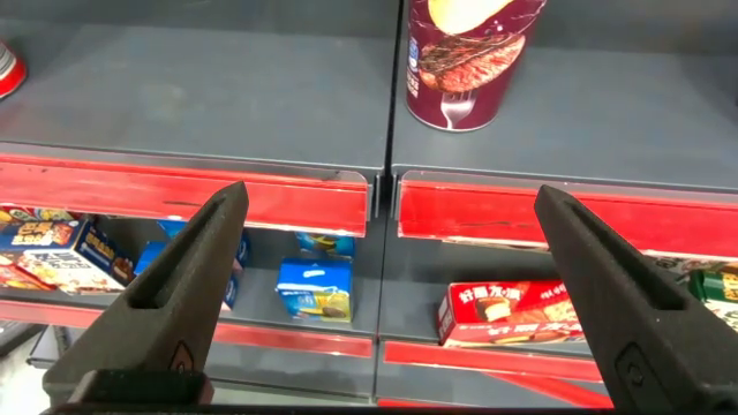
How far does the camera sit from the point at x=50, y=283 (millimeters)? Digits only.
577
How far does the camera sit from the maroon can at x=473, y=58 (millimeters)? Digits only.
203
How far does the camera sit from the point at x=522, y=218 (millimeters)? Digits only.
231
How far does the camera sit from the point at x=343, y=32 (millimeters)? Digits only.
309
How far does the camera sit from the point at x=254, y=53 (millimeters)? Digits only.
298
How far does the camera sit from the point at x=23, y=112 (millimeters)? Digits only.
272
